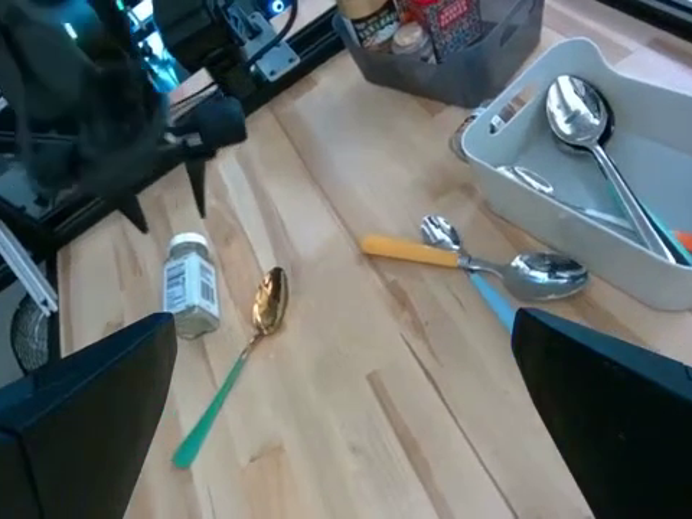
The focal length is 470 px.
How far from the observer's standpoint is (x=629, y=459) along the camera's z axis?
0.078 meters

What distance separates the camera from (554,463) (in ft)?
1.044

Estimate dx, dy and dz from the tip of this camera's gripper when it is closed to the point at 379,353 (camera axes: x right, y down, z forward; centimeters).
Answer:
(2.5, 6.2, 28.9)

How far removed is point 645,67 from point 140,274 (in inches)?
22.55

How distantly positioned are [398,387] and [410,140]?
263 mm

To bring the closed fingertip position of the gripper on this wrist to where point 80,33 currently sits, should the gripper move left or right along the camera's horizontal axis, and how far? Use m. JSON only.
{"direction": "left", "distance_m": 0.170}

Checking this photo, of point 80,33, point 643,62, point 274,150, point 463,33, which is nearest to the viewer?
point 80,33

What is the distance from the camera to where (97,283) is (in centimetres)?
58.5

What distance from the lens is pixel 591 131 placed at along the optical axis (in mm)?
390

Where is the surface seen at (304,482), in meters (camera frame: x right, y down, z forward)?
(-0.033, 0.175, 0.369)

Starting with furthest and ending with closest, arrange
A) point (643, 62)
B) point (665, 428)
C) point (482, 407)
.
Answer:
point (643, 62) > point (482, 407) > point (665, 428)

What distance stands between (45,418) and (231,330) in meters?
0.418

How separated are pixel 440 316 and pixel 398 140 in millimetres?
211

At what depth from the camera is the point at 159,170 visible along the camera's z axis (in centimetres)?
65.1

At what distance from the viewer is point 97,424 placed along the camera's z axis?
0.071m

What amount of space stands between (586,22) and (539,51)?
54 millimetres

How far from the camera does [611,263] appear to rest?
33.6 centimetres

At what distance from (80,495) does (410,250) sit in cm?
37.1

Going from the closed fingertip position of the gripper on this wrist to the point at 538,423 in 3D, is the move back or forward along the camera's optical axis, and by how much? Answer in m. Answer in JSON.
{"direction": "forward", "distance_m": 0.224}

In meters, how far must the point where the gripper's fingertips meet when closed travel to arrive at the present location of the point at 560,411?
0.044

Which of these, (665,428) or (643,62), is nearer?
(665,428)

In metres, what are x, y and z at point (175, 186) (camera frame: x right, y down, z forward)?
(-0.234, -0.100, 0.626)

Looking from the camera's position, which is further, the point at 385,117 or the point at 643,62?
the point at 385,117

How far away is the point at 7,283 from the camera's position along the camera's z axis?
0.669m

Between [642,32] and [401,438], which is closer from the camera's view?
[401,438]

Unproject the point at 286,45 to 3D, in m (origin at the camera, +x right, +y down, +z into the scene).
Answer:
(-0.083, -0.295, 0.639)

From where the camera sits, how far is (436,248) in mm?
417
